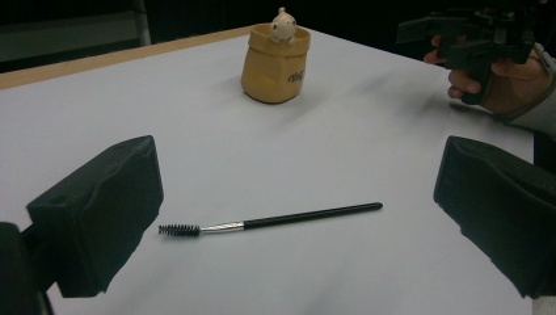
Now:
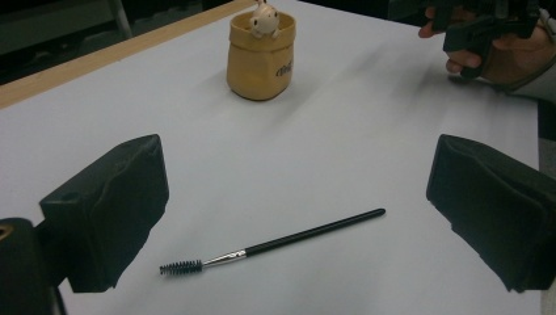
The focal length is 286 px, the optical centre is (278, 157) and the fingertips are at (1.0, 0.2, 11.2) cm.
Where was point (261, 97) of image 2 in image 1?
[272, 100]
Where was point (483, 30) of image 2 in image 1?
[482, 52]
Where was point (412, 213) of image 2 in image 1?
[410, 210]
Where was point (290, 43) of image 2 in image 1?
[303, 53]
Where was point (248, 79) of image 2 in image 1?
[261, 81]
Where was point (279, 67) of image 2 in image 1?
[292, 73]
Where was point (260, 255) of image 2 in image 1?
[257, 229]
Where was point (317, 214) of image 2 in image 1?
[316, 201]
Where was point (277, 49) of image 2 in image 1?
[291, 55]
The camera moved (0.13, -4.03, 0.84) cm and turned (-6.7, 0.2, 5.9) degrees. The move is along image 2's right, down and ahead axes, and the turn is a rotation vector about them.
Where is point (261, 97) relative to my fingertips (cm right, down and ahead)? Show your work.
In image 1: (272, 100)
Lens distortion: small
Corrected for the turn = (272, 100) rotated by (6.7, -0.2, -5.9) degrees = (263, 65)
Parallax in y = 65 - 97 = -32 px
Pixels from centre = 65 - 157 = -92 px
Depth = (focal length * move down - pixels from centre * move ahead) / parallax = (286 * (-4.03) - (-92) * 0.84) / (-32) = (-1152.58 - (-77.28)) / (-32) = -1075.3 / (-32) = 33.6 cm
Right of the camera = (x - centre x) * depth / focal length = (261 - 278) * 33.6 / 286 = -2.0 cm
Down from the camera = (y - centre y) * depth / focal length = (97 - 157) * 33.6 / 286 = -7.0 cm
Offset = (right, down, depth) - fingertips = (-2.0, -7.0, 33.6) - (1.0, 0.2, 11.2) = (-3.0, -7.2, 22.4) cm
Is that point where the fingertips would close? no
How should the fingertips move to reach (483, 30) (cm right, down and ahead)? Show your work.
In image 1: (482, 52)
Lens distortion: small
Corrected for the turn = (482, 52) rotated by (6.7, -0.2, -5.9) degrees = (478, -10)
Parallax in y = -10 - 30 = -40 px
Pixels from centre = -10 - 157 = -167 px
Depth = (focal length * move down - pixels from centre * move ahead) / parallax = (286 * (-4.03) - (-167) * 0.84) / (-40) = (-1152.58 - (-140.28)) / (-40) = -1012.3 / (-40) = 25.3 cm
Right of the camera ≈ 18.4 cm
Down from the camera ≈ -11.3 cm
Offset = (right, down, depth) - fingertips = (18.4, -11.3, 25.3) - (1.0, 0.2, 11.2) = (17.4, -11.5, 14.1) cm
Is that point where the fingertips would close? no
